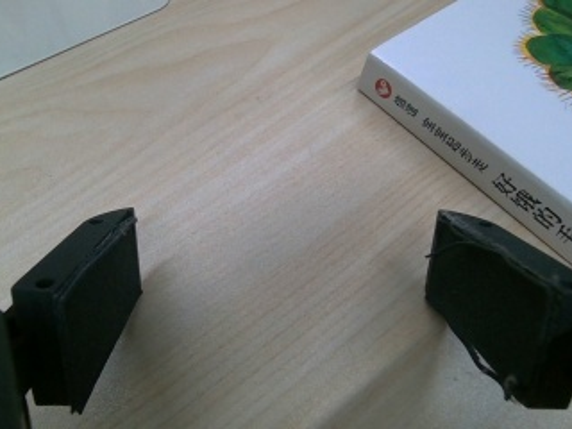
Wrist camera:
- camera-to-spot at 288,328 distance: 98 mm
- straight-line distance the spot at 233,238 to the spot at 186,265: 15 mm
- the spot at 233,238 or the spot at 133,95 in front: the spot at 233,238
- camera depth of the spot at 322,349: 96 mm
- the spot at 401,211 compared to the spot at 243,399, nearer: the spot at 243,399
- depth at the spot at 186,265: 104 mm
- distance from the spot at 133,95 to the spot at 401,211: 98 mm
